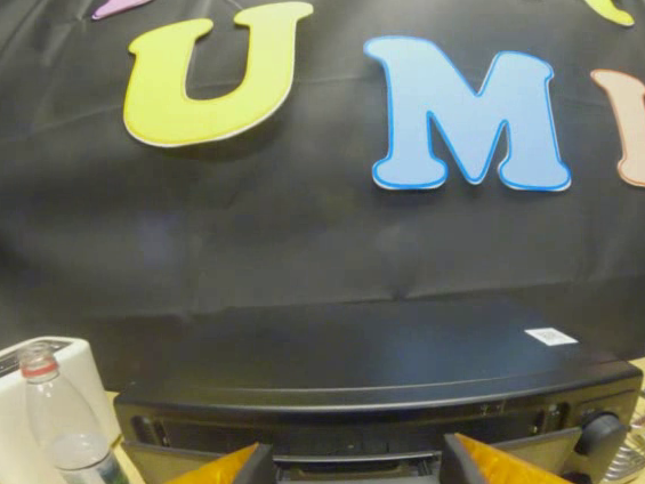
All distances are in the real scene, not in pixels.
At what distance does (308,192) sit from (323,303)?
19.2cm

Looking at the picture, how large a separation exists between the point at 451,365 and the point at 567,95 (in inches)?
26.26

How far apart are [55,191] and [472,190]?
2.373 ft

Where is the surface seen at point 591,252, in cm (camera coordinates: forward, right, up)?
(52.6, 48.0, -0.4)

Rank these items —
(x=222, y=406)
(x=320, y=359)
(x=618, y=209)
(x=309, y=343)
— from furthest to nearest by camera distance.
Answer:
(x=618, y=209) → (x=309, y=343) → (x=320, y=359) → (x=222, y=406)

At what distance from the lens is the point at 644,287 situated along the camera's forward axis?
0.517 meters

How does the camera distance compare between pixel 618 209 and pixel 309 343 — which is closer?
pixel 309 343

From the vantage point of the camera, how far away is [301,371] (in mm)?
223

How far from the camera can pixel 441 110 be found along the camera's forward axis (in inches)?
21.47

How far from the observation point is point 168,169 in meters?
0.544

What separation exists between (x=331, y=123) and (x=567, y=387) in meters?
0.511

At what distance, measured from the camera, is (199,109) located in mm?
544

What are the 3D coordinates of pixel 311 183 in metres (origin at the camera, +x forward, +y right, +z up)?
(0.550, -0.018, 0.102)

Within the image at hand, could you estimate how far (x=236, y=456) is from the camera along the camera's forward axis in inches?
4.67

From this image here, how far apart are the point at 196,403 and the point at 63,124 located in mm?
673

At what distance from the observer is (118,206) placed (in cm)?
54.3

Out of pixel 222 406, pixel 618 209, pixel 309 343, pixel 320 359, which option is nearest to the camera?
pixel 222 406

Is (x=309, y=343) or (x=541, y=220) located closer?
(x=309, y=343)

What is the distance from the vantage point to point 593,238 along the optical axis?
527 mm

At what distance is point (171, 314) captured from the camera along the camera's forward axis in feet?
1.807

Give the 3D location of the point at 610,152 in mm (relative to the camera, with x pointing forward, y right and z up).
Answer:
(533, 552, 226)

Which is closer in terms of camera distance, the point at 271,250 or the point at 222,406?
the point at 222,406

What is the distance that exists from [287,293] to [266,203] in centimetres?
15.9
